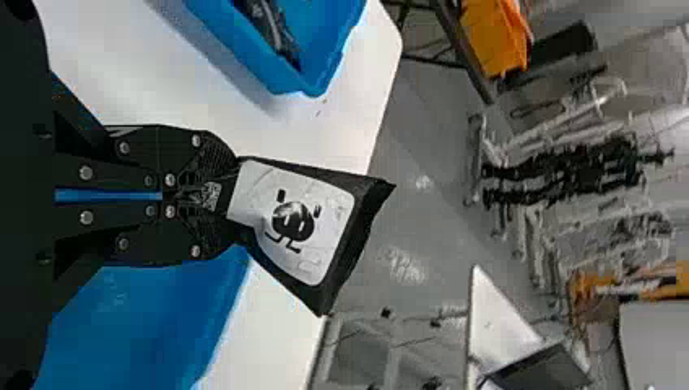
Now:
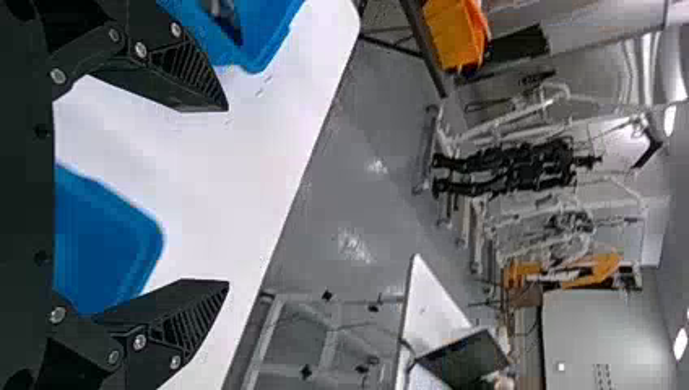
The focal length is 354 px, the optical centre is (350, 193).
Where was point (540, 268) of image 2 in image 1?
[611, 279]
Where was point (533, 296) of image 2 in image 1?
[608, 309]
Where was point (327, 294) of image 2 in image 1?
[385, 312]
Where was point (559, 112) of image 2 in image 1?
[617, 109]
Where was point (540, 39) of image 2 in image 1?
[585, 36]
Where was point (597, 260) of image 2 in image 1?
[681, 267]
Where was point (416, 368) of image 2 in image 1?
[488, 384]
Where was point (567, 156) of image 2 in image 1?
[632, 154]
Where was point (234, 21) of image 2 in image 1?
[294, 53]
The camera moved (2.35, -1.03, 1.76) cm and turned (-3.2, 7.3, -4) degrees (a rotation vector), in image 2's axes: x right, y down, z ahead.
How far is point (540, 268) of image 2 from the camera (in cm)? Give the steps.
Same point in image 1: (611, 279)
Lens distortion: small
Corrected for the turn = (611, 279) rotated by (3.2, -7.3, 4) degrees = (539, 267)
Parallax in x = 539 − 540 = -1 px, too small to triangulate
Estimated depth ≈ 582.1 cm
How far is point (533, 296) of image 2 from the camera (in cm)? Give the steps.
Same point in image 1: (608, 309)
Lens distortion: small
Corrected for the turn = (608, 309) rotated by (3.2, -7.3, 4) degrees = (534, 294)
Parallax in y = 294 − 296 = -2 px, too small to triangulate
Estimated depth ≈ 402.6 cm
